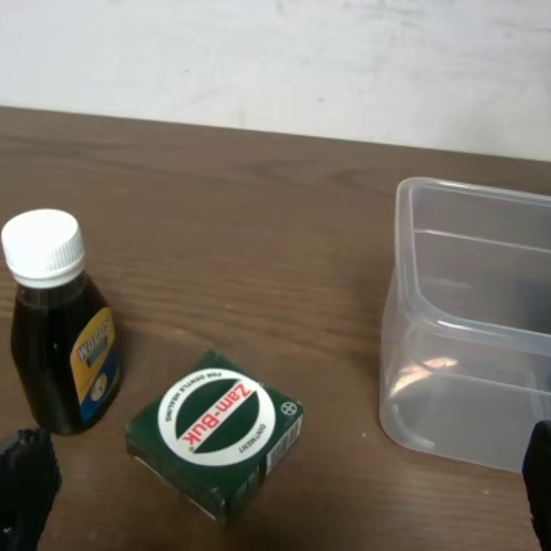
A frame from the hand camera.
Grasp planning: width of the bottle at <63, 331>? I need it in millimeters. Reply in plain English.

A grasp on the bottle at <63, 331> requires a jaw opening of about 44mm.

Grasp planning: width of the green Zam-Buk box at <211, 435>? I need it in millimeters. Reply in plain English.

A grasp on the green Zam-Buk box at <211, 435> requires a jaw opening of about 62mm.

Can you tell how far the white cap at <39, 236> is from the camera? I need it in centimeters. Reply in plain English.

From the lens, the white cap at <39, 236> is about 20.0cm away.

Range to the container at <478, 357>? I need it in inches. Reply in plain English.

Along the camera's viewing axis, the container at <478, 357> is 7.9in out.

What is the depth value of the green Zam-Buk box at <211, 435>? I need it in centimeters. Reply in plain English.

In this image, the depth of the green Zam-Buk box at <211, 435> is roughly 23.1cm.

